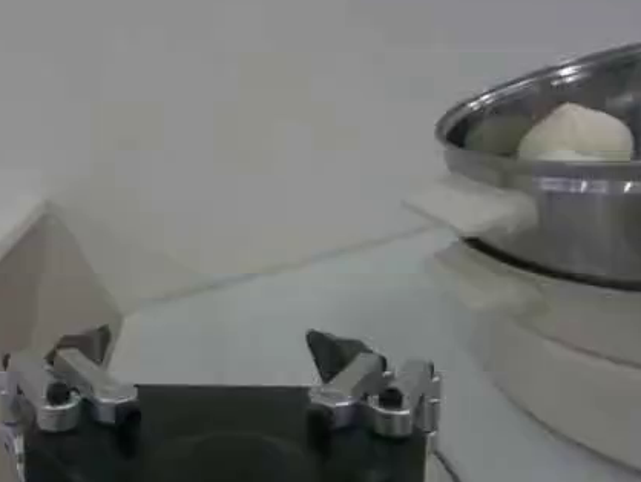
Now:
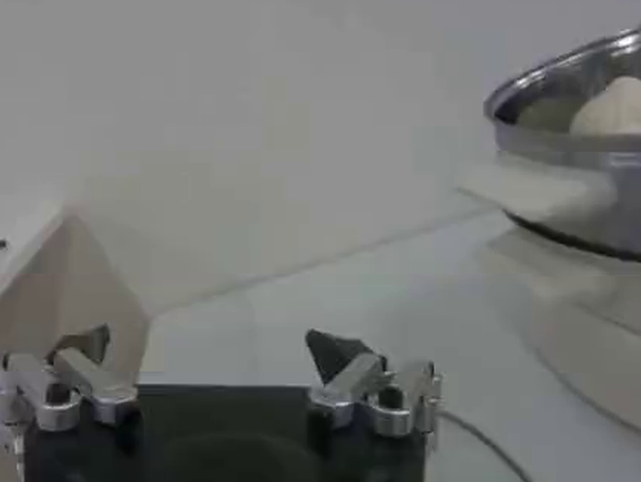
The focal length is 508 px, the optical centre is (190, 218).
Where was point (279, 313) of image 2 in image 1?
[247, 314]
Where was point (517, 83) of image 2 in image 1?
[468, 106]
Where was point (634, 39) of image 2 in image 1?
[573, 69]
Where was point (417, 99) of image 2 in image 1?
[388, 112]
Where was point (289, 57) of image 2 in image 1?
[266, 66]
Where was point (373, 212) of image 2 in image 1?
[342, 219]
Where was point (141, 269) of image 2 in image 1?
[117, 266]
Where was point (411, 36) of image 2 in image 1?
[384, 51]
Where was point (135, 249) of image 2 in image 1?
[111, 246]
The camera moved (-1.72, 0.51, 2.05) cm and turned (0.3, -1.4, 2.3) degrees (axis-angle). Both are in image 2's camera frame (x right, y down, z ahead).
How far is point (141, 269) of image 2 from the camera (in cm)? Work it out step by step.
In image 1: (117, 266)
Lens distortion: small
With the camera's turn undone = (117, 266) rotated by (-0.3, 1.4, -2.3) degrees = (132, 271)
Parallax in x = 132 - 141 = -9 px, too small to triangulate
Depth ~ 75.1 cm
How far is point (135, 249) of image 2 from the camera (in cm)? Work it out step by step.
In image 1: (111, 246)
Lens distortion: small
With the camera's turn undone = (111, 246) rotated by (-0.3, 1.4, -2.3) degrees = (125, 251)
Parallax in x = 125 - 135 = -10 px
Pixels from centre = 125 - 190 = -65 px
Depth = (focal length * move right - pixels from centre * move ahead) / parallax = (508 * (-1.72) - (-65) * 2.05) / (-10) = (-873.76 - (-133.25)) / (-10) = -740.51 / (-10) = 74.1 cm
